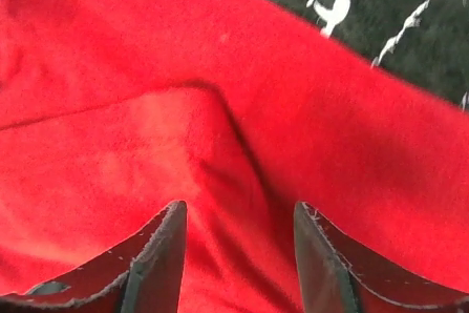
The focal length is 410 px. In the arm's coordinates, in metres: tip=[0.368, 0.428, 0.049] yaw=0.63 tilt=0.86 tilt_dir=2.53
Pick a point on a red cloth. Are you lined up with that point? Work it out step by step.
Red cloth: at (121, 81)
Spot straight below the gripper: (260, 201)
Error right in the picture ≈ -0.067 m
Error up in the picture ≈ 0.053 m
Picture right, in the arm's axes = (cos(yaw), sin(yaw)) = (cos(0.63), sin(0.63)) = (0.808, 0.589)
Picture up, in the arm's axes = (-sin(yaw), cos(yaw)) = (-0.589, 0.808)
Move = error right × picture right + error up × picture up = -0.067 × (0.808, 0.589) + 0.053 × (-0.589, 0.808) = (-0.085, 0.003) m
New position = tip + move = (0.368, 0.428) + (-0.085, 0.003) = (0.283, 0.431) m
Distance to move = √((-0.085)² + 0.003²) = 0.085 m
Lined up (within 0.02 m)? 0.085 ≥ 0.02, so no
